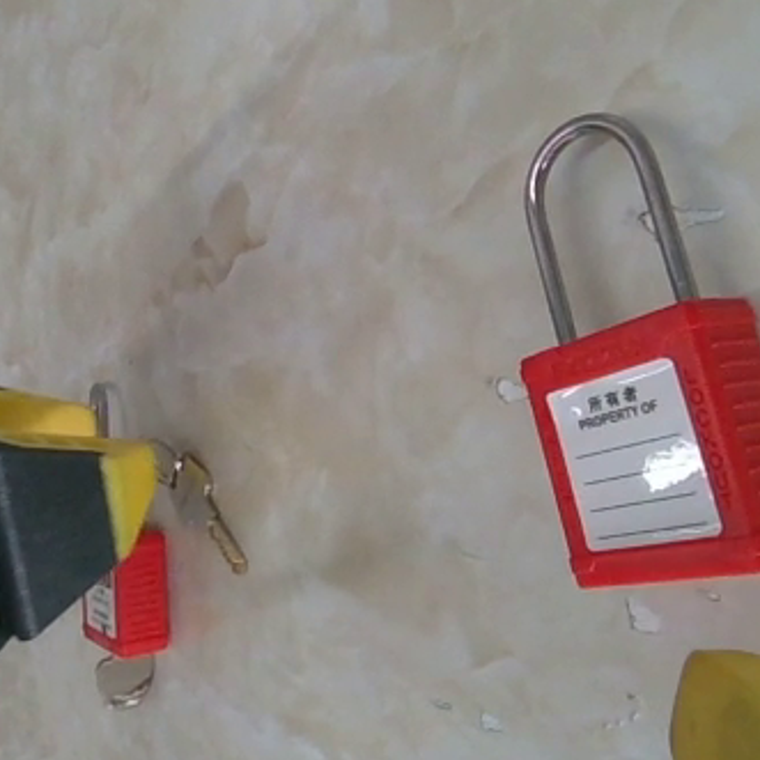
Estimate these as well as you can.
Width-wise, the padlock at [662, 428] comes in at 0.04 meters.
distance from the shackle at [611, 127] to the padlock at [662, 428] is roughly 0.06 meters
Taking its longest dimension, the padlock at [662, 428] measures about 0.09 meters.
